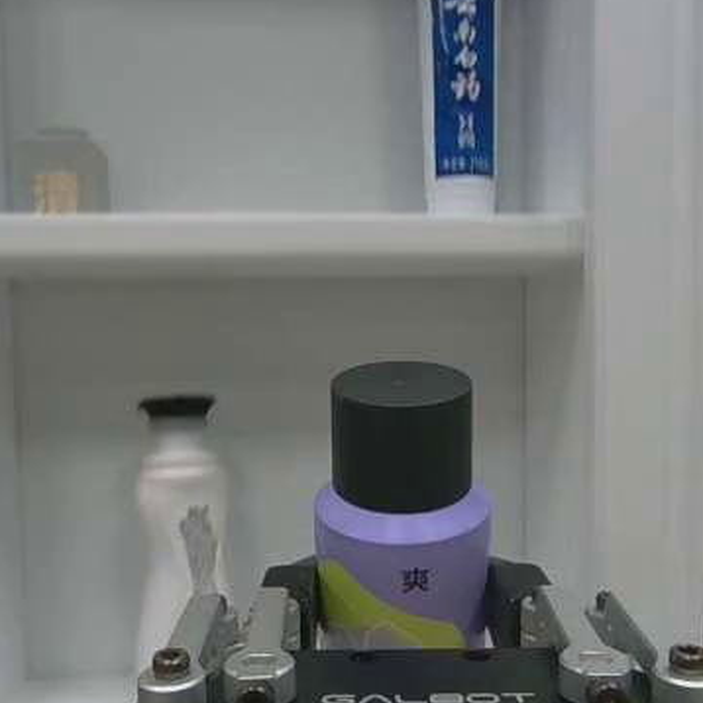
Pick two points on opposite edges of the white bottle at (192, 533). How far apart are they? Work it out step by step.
Real size: about 3.3 cm
Opposite edges: (146, 533), (222, 533)
Size in the image = 222 - 146 = 76 px
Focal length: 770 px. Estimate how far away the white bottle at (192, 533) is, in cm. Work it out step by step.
Depth = focal length * real size / size in the image = 770 * 3.3 / 76 = 33.4 cm
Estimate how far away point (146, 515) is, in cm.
34.0
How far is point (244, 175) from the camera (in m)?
0.393
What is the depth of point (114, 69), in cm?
37.8
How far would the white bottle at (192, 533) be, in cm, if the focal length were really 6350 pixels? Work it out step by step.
Depth = focal length * real size / size in the image = 6350 * 3.3 / 76 = 275.7 cm
